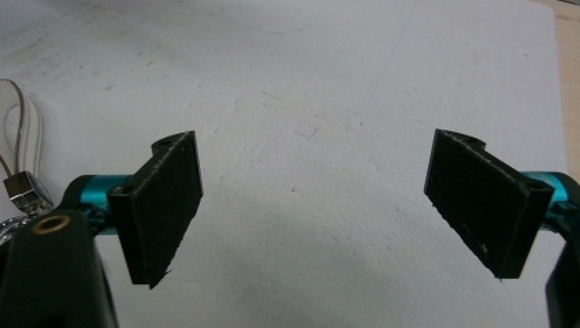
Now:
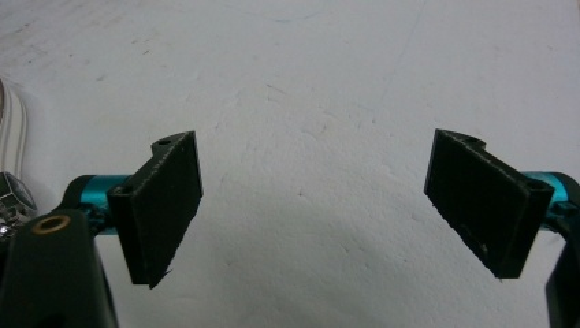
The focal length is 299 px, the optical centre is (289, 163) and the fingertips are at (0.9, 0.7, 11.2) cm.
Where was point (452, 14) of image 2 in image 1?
[435, 25]
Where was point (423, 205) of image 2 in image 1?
[406, 199]
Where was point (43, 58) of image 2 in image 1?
[55, 69]
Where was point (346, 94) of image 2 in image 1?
[336, 100]
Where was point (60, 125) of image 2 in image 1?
[73, 130]
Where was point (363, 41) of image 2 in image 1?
[352, 51]
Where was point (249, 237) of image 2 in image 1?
[247, 229]
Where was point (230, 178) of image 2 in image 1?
[229, 176]
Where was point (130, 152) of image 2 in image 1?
[137, 154]
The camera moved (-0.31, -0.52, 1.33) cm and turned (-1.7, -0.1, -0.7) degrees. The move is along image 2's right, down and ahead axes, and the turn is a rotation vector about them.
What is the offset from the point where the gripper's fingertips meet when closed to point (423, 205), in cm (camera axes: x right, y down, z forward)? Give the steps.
Match in image 1: (406, 199)
Lens distortion: small
Corrected for the turn = (406, 199) rotated by (1.7, 0.1, 0.7) degrees = (406, 191)
Disparity in x = 406 - 423 = -17 px
Pixels from centre = 406 - 289 = 117 px
Depth = (focal length × move right - pixels from centre × move ahead) / disparity = (299 × (-0.31) - 117 × 1.33) / (-17) = (-92.69 - 155.61) / (-17) = -248.3 / (-17) = 14.6 cm
Right of the camera = (x - centre x) × depth / focal length = (423 - 289) × 14.6 / 299 = 6.5 cm
Down from the camera = (y - centre y) × depth / focal length = (205 - 163) × 14.6 / 299 = 2.1 cm
Offset = (right, down, depth) - fingertips = (6.5, 2.1, 14.6) - (0.9, 0.7, 11.2) = (5.6, 1.4, 3.4) cm
Between the fingers? no
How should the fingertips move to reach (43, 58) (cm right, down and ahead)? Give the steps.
Match in image 1: (55, 69)
Lens distortion: small
Corrected for the turn = (55, 69) rotated by (1.7, 0.1, 0.7) degrees = (55, 56)
Disparity in x = 55 - 43 = 12 px
Pixels from centre = 55 - 289 = -234 px
Depth = (focal length × move right - pixels from centre × move ahead) / disparity = (299 × (-0.31) - (-234) × 1.33) / 12 = (-92.69 - (-311.22)) / 12 = 218.53 / 12 = 18.2 cm
Right of the camera ≈ -15.2 cm
Down from the camera ≈ -6.5 cm
Offset = (right, down, depth) - fingertips = (-15.2, -6.5, 18.2) - (0.9, 0.7, 11.2) = (-16.1, -7.2, 7.0) cm
Between the fingers? no
